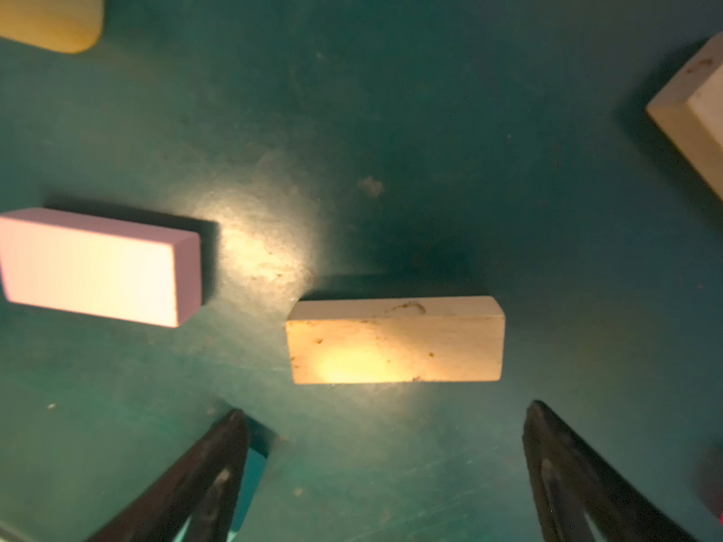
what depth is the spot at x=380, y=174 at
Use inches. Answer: Around 4.0 in.
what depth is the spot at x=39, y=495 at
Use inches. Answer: Around 6.7 in.
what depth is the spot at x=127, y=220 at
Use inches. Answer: Around 4.6 in.
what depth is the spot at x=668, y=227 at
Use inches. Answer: Around 3.9 in.
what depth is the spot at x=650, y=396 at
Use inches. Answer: Around 4.8 in.
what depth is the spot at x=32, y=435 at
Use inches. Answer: Around 6.2 in.
